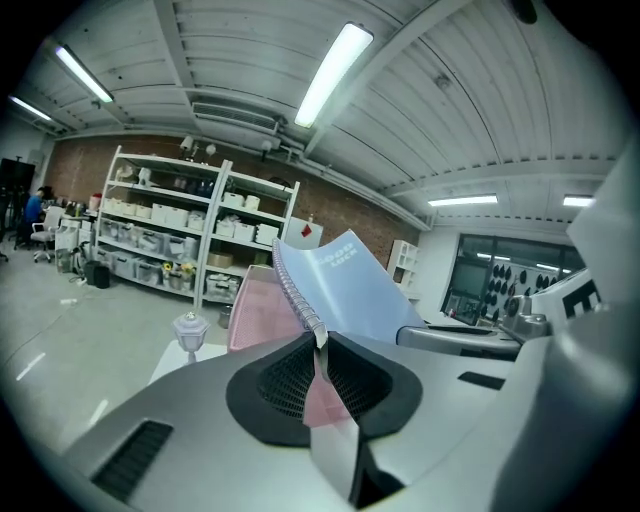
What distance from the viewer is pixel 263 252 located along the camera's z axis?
7.339 ft

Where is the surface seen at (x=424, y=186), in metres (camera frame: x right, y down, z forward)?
(1.863, -1.250, 2.191)

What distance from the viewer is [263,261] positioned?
2.184 m

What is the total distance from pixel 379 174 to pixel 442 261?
2.734m

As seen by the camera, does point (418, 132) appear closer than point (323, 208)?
Yes

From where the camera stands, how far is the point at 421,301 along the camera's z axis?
350.7 cm

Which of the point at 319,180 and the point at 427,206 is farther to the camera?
the point at 427,206

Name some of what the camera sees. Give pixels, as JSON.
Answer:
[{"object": "notebook", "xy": [346, 291]}]

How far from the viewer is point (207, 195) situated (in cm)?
164.4

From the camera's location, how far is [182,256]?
1.533 meters

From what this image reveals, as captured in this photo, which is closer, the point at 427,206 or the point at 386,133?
the point at 386,133

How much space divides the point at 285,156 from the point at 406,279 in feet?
13.256

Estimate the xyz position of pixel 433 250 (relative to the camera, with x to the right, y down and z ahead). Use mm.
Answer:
(3131, -193, 3531)

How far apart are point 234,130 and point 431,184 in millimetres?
3240

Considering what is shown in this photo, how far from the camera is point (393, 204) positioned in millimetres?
2912

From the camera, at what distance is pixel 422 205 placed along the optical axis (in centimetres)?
318.2

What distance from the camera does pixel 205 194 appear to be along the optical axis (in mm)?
1629

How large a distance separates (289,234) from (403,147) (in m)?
2.084
